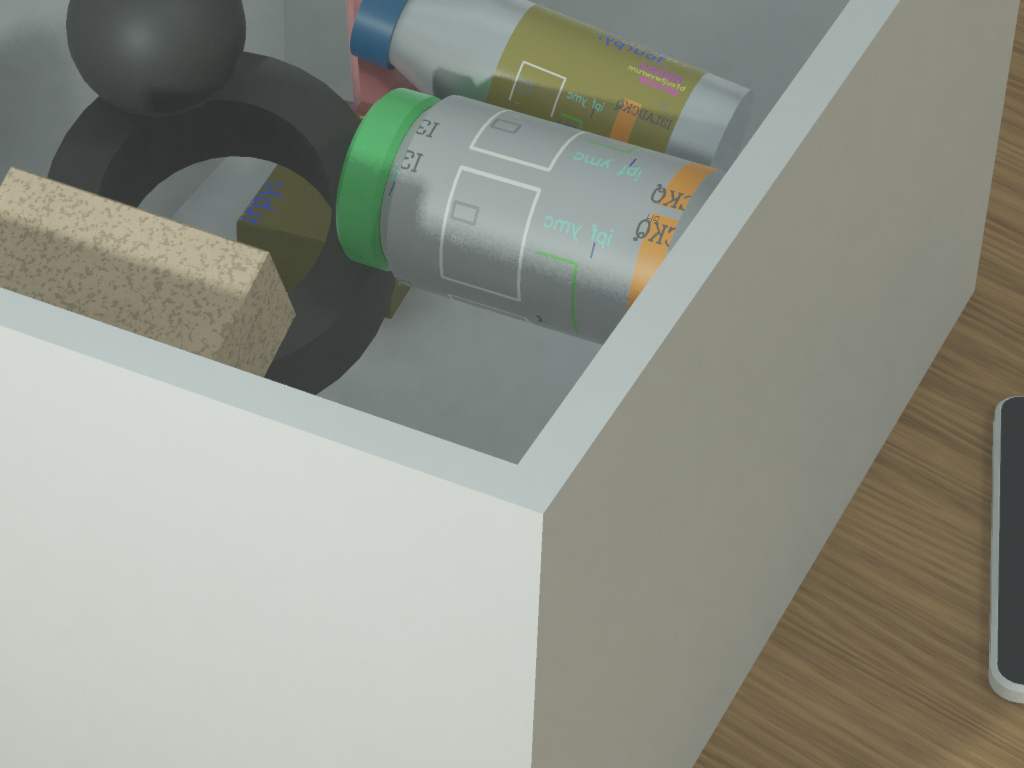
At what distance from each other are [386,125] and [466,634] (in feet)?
0.68

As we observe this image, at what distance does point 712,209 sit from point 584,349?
0.29 meters

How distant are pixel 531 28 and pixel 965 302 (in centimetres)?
25.9

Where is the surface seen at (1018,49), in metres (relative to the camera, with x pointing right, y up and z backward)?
(0.209, 0.138, -1.347)

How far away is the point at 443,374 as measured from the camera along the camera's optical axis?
1178 mm

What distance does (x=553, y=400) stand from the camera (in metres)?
1.17

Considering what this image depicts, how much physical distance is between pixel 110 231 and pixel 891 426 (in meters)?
0.36

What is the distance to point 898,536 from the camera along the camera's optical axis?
1.12 m

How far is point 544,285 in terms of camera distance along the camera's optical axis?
3.200ft

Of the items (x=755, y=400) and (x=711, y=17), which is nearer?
(x=755, y=400)

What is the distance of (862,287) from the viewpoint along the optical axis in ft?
3.46

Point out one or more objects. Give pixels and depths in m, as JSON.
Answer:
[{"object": "jar", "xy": [513, 210], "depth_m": 0.974}]

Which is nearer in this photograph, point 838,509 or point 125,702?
point 125,702

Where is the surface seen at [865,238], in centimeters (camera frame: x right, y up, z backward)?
(11.2, 4.6, -103.6)

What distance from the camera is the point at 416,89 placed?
1.07 m

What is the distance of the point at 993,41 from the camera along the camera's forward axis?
112.2 cm

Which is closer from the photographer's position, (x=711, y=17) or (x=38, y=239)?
(x=38, y=239)

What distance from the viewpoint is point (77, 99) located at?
1.14 meters
